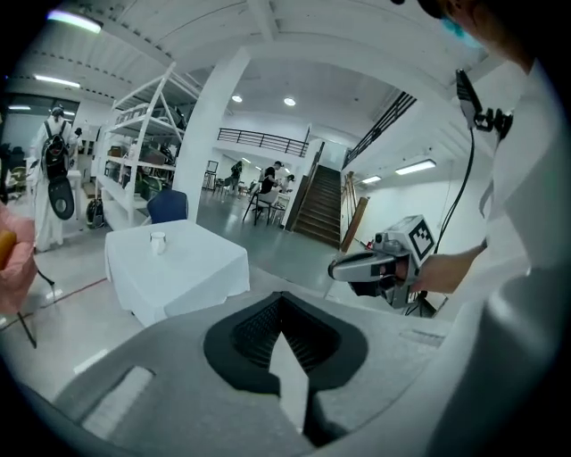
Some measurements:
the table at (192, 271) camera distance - 0.53m
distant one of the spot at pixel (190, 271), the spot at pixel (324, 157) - the spot at pixel (324, 157)
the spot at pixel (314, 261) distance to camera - 2.04m
